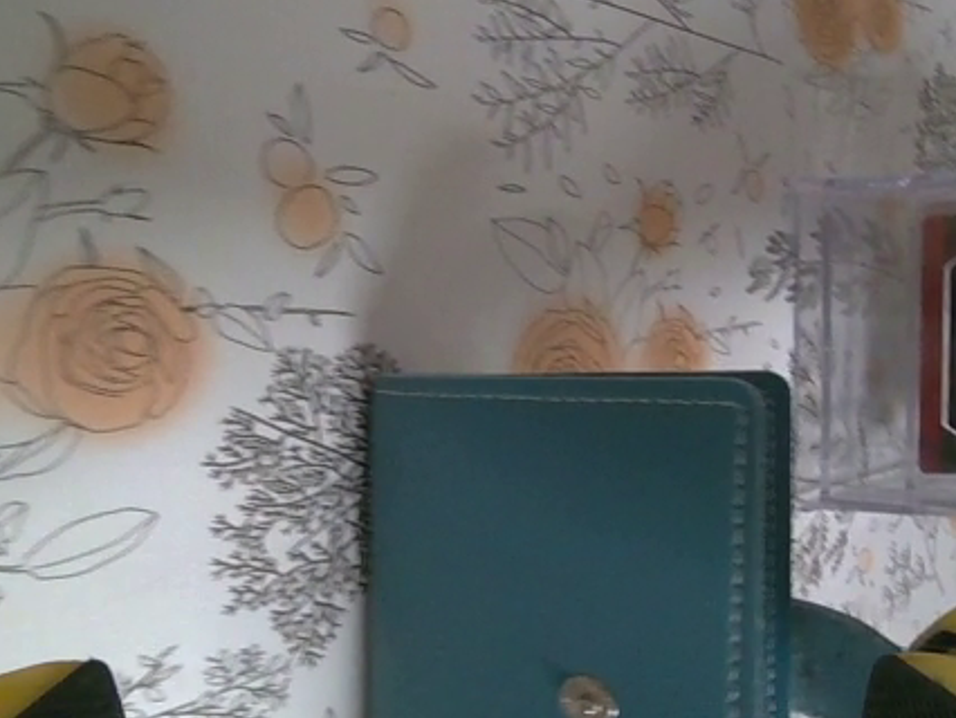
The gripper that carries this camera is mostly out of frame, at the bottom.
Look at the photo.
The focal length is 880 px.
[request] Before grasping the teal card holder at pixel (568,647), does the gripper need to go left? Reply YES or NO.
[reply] NO
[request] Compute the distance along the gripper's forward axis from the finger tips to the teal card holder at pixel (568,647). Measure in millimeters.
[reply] About 41 mm.
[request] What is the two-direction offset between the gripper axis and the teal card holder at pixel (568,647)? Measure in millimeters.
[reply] Right: 14 mm and down: 31 mm.
